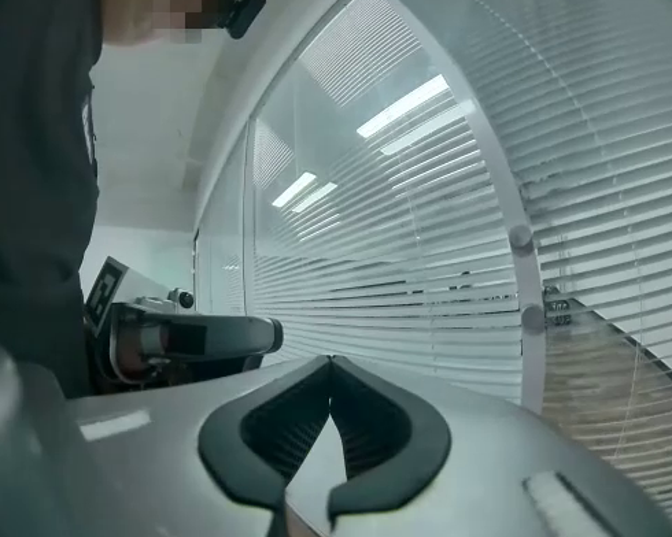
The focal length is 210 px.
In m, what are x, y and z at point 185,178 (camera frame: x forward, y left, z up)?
(2.422, 2.142, 1.268)

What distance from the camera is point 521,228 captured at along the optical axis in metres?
0.192

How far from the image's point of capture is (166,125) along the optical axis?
151.1 centimetres

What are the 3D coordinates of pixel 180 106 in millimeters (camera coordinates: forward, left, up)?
(1368, 1488, 1538)

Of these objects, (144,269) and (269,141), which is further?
(144,269)

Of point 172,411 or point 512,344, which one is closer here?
point 172,411

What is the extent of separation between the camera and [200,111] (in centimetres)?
151.5

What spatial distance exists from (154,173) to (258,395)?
3.434m

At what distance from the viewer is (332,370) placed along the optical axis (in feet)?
0.316

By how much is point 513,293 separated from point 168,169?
3.378m

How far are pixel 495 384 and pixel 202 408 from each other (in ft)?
1.045

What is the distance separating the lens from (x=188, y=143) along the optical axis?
72.73 inches

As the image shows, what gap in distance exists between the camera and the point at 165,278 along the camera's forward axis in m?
2.472

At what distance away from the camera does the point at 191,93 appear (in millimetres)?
1290

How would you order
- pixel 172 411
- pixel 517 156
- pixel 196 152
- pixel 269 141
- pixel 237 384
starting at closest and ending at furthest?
pixel 172 411 < pixel 237 384 < pixel 517 156 < pixel 269 141 < pixel 196 152

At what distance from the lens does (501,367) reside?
0.686 feet

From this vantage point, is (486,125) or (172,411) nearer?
(172,411)

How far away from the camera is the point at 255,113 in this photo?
871mm

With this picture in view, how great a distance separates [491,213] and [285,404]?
0.287 m

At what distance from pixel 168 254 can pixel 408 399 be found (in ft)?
11.381

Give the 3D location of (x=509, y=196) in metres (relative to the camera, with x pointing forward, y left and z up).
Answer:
(0.200, -0.211, 0.086)

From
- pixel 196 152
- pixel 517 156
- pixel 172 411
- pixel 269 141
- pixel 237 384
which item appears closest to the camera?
pixel 172 411

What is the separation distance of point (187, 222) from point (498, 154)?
3537 mm
